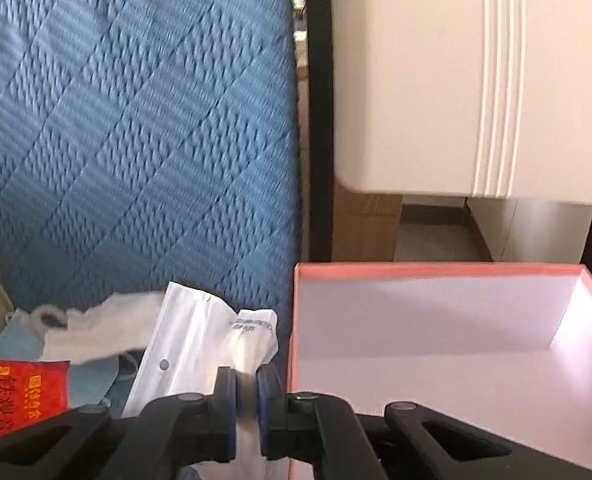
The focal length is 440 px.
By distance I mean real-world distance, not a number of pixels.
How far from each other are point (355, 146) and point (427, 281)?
5.49 inches

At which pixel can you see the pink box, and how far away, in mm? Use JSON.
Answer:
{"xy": [446, 355], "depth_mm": 449}

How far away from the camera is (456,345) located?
0.44 meters

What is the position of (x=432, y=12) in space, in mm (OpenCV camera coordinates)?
(114, -184, 318)

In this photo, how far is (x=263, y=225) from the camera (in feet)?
1.31

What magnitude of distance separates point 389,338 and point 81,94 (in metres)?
0.38

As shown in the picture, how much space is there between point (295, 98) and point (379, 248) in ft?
2.12

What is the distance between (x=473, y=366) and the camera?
43.6cm

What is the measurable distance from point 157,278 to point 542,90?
1.392ft

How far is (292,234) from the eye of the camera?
40.0cm

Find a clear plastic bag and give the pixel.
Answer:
(198, 343)

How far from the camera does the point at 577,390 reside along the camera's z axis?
382mm

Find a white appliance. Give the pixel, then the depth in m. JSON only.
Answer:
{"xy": [476, 47], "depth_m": 0.329}

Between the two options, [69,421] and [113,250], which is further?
[113,250]

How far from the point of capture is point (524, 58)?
32.8cm

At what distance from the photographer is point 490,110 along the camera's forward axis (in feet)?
1.15

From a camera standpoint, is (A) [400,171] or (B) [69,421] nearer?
(B) [69,421]

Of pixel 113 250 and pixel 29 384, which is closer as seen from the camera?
pixel 29 384

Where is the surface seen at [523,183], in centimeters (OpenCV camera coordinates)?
(21.5, -5.5, 38.0)

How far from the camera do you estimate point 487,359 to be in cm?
44.1
